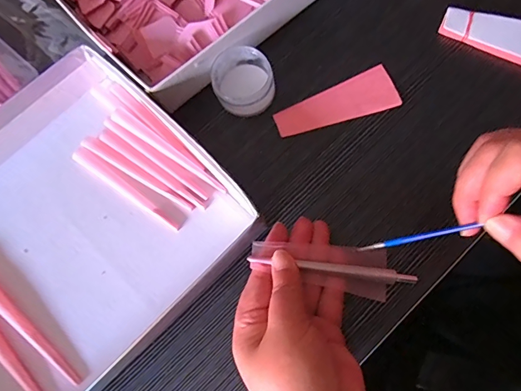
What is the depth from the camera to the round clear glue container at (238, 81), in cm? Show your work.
Edges: (242, 45), (242, 117)
Physical size parallel to the image plane ~ 6.2 cm
Size in the image = 117 - 45 = 72 px
Focal length ~ 410 px
Distance = focal length * physical size / size in the image = 410 * 6.2 / 72 = 35.3 cm
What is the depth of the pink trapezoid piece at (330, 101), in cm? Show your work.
Edges: (281, 136), (393, 83)
Physical size parallel to the image plane ~ 10.9 cm
Size in the image = sqrt((393 - 281)**2 + (136 - 83)**2) = 124 px
Distance = focal length * physical size / size in the image = 410 * 10.9 / 124 = 36.0 cm
